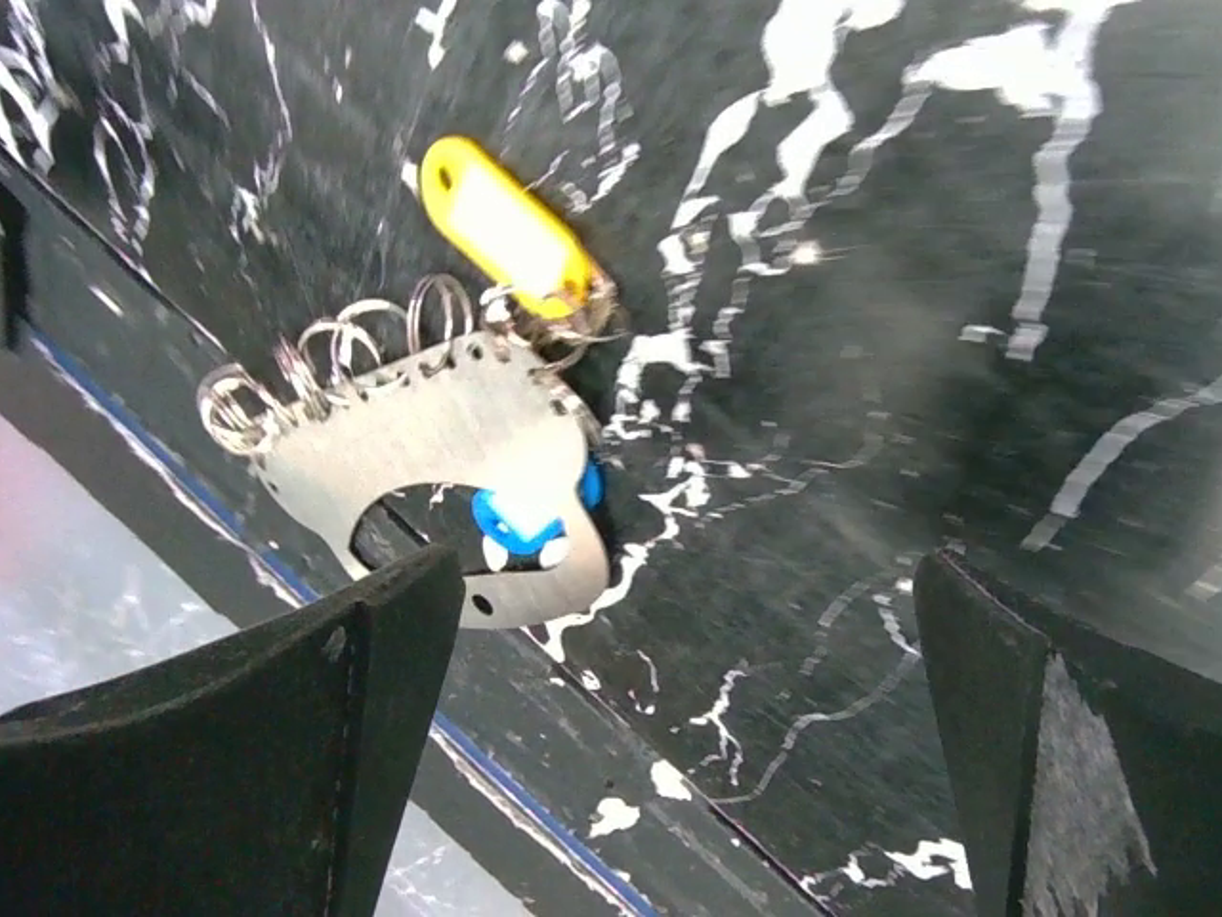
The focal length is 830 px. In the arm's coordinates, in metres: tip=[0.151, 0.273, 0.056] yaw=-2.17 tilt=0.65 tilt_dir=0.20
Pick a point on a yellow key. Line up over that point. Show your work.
Yellow key: pixel (491, 218)
Where the gripper would land: (775, 479)
Offset right in the image ≈ -0.066 m
Offset up in the image ≈ 0.052 m
Image right, in the arm's axes = (cos(yaw), sin(yaw)) = (cos(-2.17), sin(-2.17)) = (-0.564, -0.826)
Image up, in the arm's axes = (-sin(yaw), cos(yaw)) = (0.826, -0.564)
Move = offset right × image right + offset up × image up = -0.066 × (-0.564, -0.826) + 0.052 × (0.826, -0.564) = (0.080, 0.025) m
Goal = tip + move = (0.151, 0.273) + (0.080, 0.025) = (0.231, 0.298) m
Distance to move = √(0.080² + 0.025²) = 0.084 m
Lined up before moving (within 0.02 m)? 0.084 ≥ 0.02, so no
